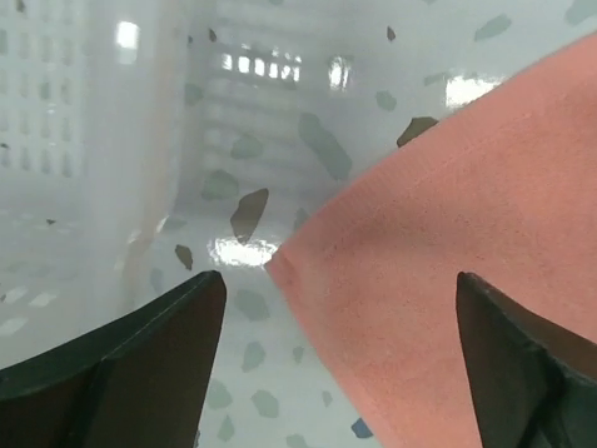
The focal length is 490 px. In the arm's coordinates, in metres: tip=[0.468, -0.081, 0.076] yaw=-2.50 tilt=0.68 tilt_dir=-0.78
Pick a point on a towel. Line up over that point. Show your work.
Towel: pixel (591, 185)
Spot straight below the gripper: (360, 235)
Error right in the image ≈ 0.092 m
Error up in the image ≈ 0.023 m
Image right, in the arm's axes = (cos(yaw), sin(yaw)) = (cos(-2.50), sin(-2.50)) = (-0.801, -0.598)
Image up, in the arm's axes = (-sin(yaw), cos(yaw)) = (0.598, -0.801)
Move = error right * image right + error up * image up = 0.092 * (-0.801, -0.598) + 0.023 * (0.598, -0.801) = (-0.060, -0.073) m
Target = tip + move = (0.468, -0.081) + (-0.060, -0.073) = (0.408, -0.154) m
Distance to move = sqrt((-0.060)^2 + (-0.073)^2) = 0.094 m
Lined up to begin with (within 0.02 m)? 0.094 >= 0.02, so no
